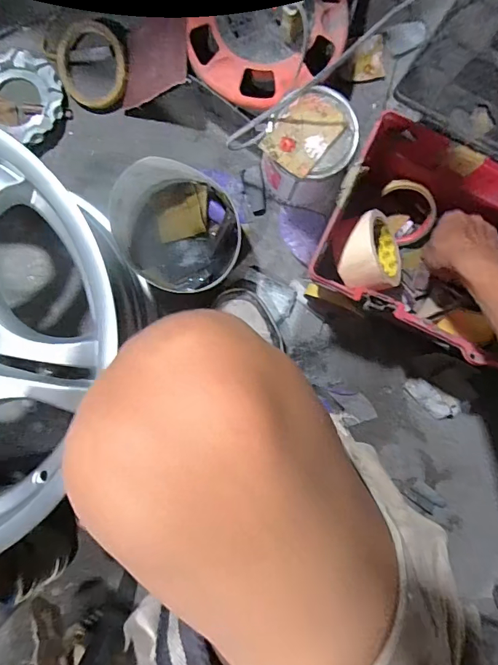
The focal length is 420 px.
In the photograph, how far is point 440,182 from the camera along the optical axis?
51.3cm

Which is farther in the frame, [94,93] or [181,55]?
[94,93]

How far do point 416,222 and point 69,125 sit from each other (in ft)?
1.67

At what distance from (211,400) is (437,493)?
0.62 meters

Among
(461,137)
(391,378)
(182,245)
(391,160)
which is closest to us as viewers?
(461,137)

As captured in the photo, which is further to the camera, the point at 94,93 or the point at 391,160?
the point at 94,93

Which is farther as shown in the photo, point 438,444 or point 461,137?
point 438,444

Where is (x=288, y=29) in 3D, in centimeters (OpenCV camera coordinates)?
(4.5, -34.9, 48.8)

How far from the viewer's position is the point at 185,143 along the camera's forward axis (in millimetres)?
597

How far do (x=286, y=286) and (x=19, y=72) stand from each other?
465mm

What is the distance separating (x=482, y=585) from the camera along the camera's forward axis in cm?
64.8

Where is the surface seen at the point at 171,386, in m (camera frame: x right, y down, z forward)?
(-0.027, 0.019, 0.147)

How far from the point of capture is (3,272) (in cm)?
57.9

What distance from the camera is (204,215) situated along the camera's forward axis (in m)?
0.56

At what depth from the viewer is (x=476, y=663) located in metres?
0.29

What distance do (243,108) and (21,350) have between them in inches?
15.32

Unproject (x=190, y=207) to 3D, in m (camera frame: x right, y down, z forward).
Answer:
(-0.077, -0.165, 0.557)

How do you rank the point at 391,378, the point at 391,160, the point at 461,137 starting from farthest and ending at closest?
the point at 391,378
the point at 391,160
the point at 461,137

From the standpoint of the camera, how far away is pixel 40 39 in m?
0.58

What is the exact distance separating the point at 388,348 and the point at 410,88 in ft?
1.14

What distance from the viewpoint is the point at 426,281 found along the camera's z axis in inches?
23.81

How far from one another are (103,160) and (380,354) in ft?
1.63

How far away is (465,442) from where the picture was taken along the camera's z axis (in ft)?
2.10
